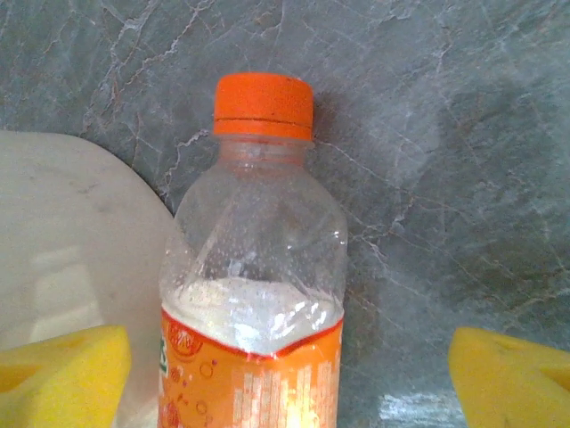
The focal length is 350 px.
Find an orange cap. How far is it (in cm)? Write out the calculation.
Location: (268, 104)
Edge pixels: (215, 102), (311, 107)
Apparent span = √((311 − 215)² + (107 − 102)²) = 96 px
Actual span ≈ 2.8 cm
Distance = focal length × actual span / apparent span = 350 × 2.8 / 96 = 10.2 cm
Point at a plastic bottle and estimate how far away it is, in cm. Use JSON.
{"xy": [252, 276], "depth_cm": 9.3}
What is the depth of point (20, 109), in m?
0.203
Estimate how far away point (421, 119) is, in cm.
10.4
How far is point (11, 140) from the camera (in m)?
0.137
